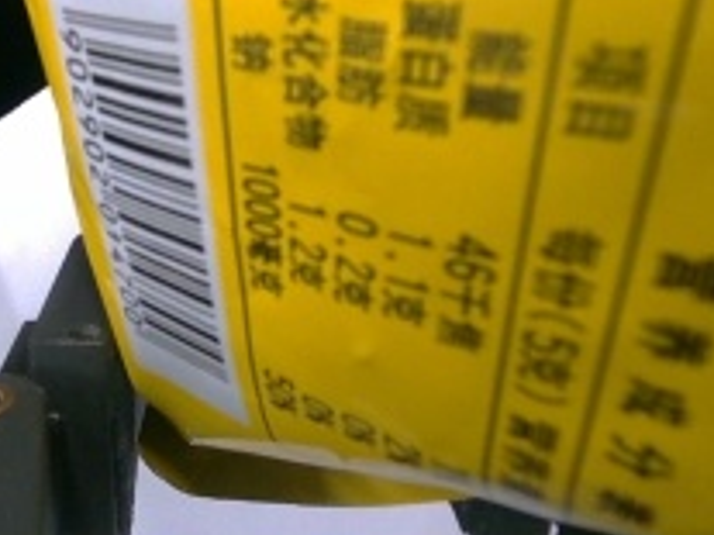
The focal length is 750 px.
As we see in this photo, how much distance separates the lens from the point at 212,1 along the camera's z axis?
5.2 cm

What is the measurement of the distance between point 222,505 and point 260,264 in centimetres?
15.5

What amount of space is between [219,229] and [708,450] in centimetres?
3.9

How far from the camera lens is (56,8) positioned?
57 mm

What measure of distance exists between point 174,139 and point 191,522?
16.3cm

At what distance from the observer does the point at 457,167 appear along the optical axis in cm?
5.3

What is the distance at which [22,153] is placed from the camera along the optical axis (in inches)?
12.74

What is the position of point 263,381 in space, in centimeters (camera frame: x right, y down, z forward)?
(-0.9, 1.1, 6.9)

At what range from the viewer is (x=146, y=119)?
0.195 ft

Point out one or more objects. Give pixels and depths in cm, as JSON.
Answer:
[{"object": "pouch", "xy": [450, 174], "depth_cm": 5.3}]

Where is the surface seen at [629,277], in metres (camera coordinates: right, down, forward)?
(0.017, 0.001, 0.053)

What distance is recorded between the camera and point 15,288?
0.889 feet

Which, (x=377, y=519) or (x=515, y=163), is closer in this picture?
(x=515, y=163)

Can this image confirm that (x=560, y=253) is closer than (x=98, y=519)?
Yes

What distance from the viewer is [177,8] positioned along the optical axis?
5.3 cm

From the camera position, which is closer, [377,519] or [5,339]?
[377,519]

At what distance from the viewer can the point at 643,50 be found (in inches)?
1.80

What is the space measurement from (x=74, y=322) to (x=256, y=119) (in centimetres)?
3.7
